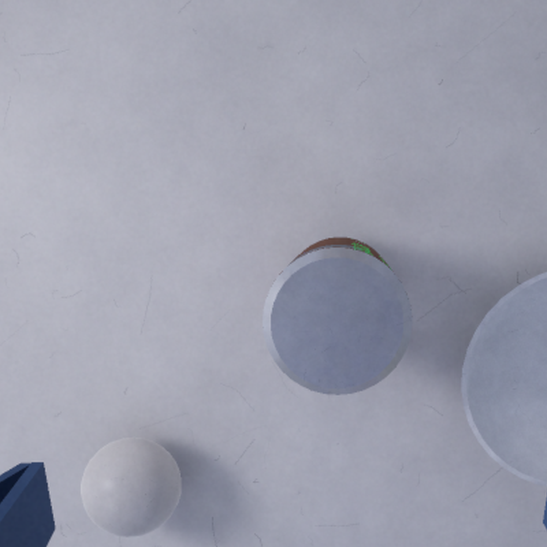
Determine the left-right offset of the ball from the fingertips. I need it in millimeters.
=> 94 left
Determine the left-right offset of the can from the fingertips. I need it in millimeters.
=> 19 right
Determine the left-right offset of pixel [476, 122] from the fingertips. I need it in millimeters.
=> 105 right
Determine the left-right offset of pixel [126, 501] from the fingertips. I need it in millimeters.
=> 97 left
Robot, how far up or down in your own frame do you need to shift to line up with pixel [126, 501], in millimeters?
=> 167 down
